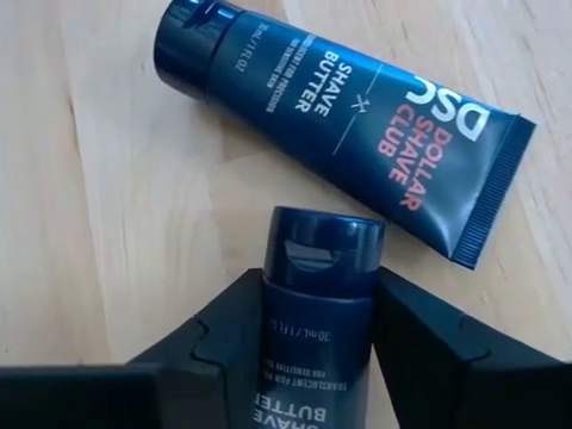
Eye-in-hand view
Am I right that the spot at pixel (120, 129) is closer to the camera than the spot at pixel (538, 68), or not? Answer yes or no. No
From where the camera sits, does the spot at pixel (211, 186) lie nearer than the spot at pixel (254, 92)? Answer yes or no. No
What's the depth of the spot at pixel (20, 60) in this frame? 13.9 cm
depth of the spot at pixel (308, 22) 12.0 cm
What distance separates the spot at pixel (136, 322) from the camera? 12.0 cm
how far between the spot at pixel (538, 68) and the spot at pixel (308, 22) 6.7 cm
